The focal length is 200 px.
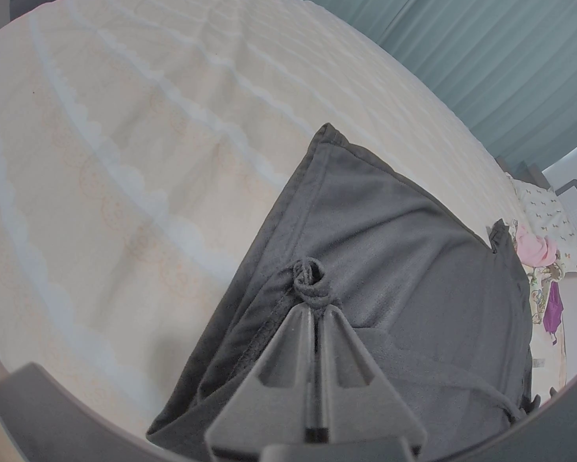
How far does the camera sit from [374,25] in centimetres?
85.3

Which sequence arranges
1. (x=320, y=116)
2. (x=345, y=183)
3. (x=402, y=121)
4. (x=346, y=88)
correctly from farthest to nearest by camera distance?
1. (x=402, y=121)
2. (x=346, y=88)
3. (x=320, y=116)
4. (x=345, y=183)

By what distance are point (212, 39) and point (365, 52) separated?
0.571m

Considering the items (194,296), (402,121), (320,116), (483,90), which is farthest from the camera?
(483,90)

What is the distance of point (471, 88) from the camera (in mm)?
835

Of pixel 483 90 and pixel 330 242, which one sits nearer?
pixel 330 242

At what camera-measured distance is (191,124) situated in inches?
5.47

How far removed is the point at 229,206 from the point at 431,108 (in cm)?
75.5

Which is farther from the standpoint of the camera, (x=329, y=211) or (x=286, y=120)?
(x=286, y=120)

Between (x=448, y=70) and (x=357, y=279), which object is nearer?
(x=357, y=279)

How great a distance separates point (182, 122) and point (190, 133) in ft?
0.044

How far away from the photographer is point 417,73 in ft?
3.157

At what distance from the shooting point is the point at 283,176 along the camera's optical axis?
15.6 centimetres

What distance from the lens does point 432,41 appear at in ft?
2.485

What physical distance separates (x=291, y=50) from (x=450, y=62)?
4.612 feet

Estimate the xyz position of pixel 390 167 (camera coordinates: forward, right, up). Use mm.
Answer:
(210, 118, 72)

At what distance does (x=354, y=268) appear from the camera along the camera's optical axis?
13.9 centimetres

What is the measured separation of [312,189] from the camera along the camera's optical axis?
15.4cm

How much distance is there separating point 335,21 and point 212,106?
96.2 cm

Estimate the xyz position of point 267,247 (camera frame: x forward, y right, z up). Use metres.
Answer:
(0.125, -0.013, -0.010)

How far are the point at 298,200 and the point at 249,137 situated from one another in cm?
6.7

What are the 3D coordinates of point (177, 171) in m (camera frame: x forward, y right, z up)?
(0.123, -0.073, 0.037)

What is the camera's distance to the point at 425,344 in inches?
5.55
